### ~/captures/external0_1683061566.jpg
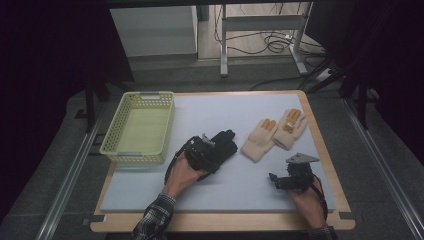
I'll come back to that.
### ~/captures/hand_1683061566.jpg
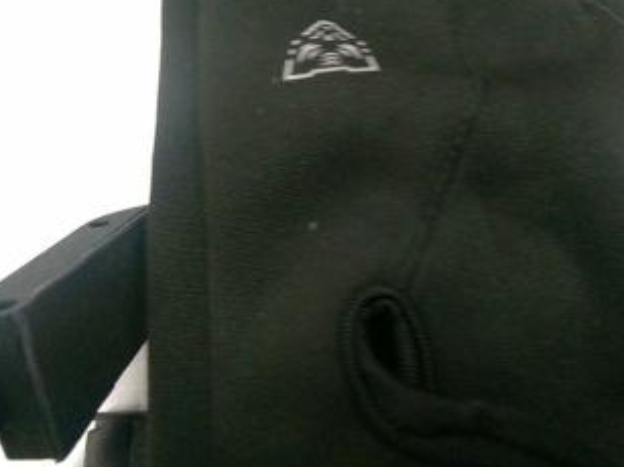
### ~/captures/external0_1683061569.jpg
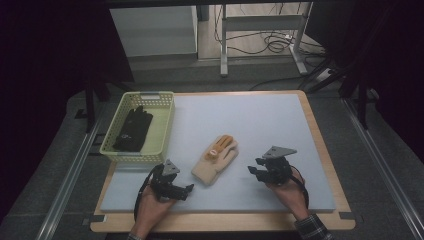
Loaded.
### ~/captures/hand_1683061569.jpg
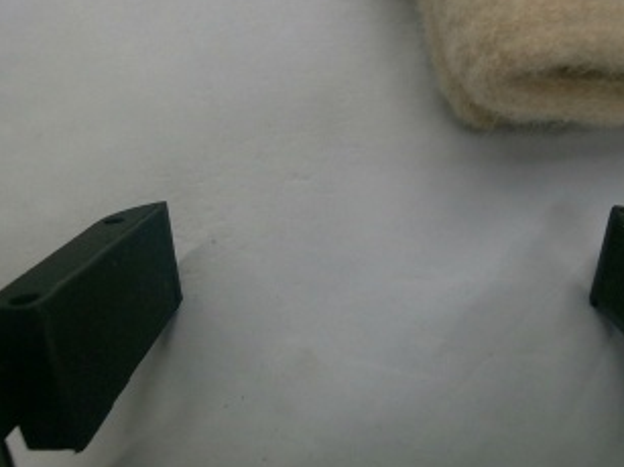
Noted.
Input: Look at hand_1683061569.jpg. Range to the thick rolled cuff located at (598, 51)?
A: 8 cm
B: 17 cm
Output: A
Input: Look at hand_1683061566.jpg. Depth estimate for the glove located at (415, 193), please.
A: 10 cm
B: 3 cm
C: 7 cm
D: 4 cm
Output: C
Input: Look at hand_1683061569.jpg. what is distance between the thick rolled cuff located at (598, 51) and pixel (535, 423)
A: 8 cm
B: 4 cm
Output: A
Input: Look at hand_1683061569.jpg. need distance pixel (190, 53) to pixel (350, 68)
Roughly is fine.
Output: 5 cm
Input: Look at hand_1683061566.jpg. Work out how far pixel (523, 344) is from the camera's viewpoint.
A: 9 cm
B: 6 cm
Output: B
